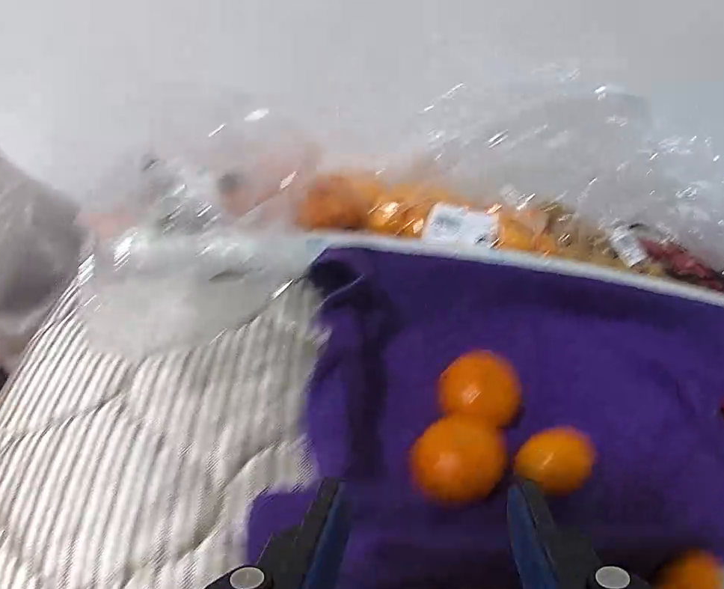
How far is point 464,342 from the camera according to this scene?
0.28 m

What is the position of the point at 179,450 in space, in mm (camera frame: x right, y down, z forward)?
(-95, 74, 210)

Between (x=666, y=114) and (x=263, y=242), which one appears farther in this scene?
(x=666, y=114)

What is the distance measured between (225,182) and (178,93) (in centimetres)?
20.5

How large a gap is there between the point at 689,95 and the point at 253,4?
1.521 feet

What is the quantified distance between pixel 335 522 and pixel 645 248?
0.45m

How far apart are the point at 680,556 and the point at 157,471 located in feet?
0.81

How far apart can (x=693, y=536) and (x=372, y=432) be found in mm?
157

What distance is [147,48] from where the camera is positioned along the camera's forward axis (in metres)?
0.38

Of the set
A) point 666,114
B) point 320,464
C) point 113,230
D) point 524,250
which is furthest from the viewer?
point 666,114

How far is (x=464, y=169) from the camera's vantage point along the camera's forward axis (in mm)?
410

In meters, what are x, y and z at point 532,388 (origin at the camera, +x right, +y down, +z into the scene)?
(0.099, 0.053, 0.250)

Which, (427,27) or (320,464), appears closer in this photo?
(320,464)

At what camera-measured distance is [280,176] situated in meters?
0.32

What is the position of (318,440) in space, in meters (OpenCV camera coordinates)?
(-0.019, 0.058, 0.179)

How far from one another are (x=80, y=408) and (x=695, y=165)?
572mm

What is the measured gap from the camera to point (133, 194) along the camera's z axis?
0.26m

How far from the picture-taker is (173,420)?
22.6 centimetres

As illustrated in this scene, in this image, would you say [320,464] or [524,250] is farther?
[524,250]

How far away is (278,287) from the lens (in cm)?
33.1

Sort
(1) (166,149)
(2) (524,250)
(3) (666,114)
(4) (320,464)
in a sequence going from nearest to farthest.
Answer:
(4) (320,464), (1) (166,149), (2) (524,250), (3) (666,114)

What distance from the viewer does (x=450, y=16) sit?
37.3 centimetres

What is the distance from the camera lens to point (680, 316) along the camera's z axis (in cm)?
30.2
